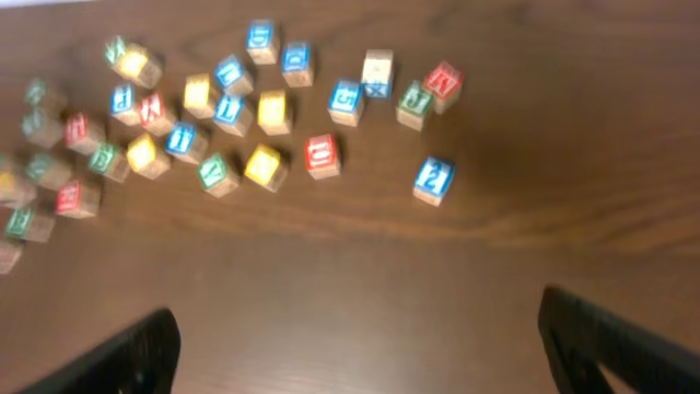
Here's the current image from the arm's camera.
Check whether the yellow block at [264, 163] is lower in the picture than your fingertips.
No.
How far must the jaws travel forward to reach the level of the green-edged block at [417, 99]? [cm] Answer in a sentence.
Moving straight along its axis, the tool tip reaches the level of the green-edged block at [417, 99] after 30.5 cm.
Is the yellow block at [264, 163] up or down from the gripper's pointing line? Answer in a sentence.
In the gripper's frame, pointing straight at the yellow block at [264, 163] requires the gripper to move down.
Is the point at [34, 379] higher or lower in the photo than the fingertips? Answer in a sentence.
The point at [34, 379] is lower in the photo.
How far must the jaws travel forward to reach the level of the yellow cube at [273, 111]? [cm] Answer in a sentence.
Moving straight along its axis, the tool tip reaches the level of the yellow cube at [273, 111] after 32.6 cm.
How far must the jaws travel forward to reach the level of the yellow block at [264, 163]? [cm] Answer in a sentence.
Moving straight along its axis, the tool tip reaches the level of the yellow block at [264, 163] after 28.6 cm.
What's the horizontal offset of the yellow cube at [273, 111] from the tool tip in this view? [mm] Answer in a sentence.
Measured sideways from the fingers, the position of the yellow cube at [273, 111] is 83 mm to the left.
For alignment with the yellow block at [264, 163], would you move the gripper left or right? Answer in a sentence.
Relative to the end effector, the yellow block at [264, 163] falls on the left.
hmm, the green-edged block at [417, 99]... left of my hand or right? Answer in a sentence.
Relative to the gripper, the green-edged block at [417, 99] is on the right.
